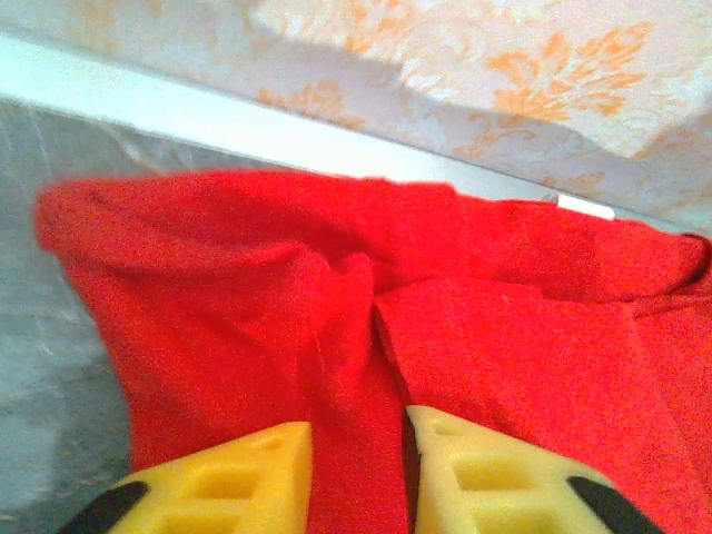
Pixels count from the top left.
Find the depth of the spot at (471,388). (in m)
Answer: Roughly 0.124 metres.
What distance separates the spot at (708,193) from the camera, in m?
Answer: Roughly 0.221 metres.
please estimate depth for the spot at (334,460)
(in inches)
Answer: Roughly 4.3 inches.
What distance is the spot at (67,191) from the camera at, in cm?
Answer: Roughly 10.3 centimetres.
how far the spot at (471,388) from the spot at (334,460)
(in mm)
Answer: Roughly 44 millimetres.
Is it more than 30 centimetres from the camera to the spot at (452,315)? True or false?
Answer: False.
